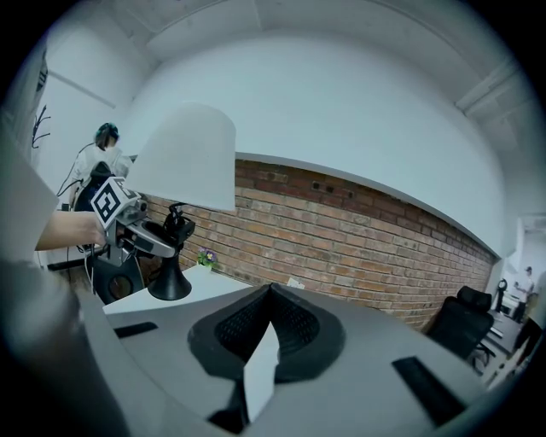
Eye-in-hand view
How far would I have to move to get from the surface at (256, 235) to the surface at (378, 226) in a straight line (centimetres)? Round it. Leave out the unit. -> 67
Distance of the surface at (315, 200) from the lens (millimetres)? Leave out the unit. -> 643
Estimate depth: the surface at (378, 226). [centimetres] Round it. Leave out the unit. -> 59
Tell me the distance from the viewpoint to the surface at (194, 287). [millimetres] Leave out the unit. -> 538
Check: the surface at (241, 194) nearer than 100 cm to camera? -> yep
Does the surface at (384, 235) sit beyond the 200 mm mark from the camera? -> yep
